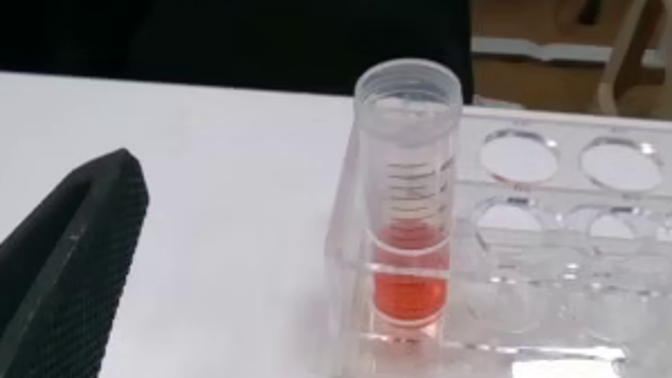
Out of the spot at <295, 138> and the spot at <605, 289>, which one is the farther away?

the spot at <295, 138>

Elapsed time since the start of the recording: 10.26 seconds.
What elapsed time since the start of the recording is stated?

10.26 seconds

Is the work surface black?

No, it is white.

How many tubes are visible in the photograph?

There is one tube visible.

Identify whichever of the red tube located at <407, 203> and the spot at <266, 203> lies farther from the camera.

the spot at <266, 203>

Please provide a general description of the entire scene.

A clear plastic tube containing red liquid stands in a transparent rack on a white surface. Other openings in the rack are empty, and a dark, textured gripper finger appears at the left edge. The background includes a black area and some brown flooring.

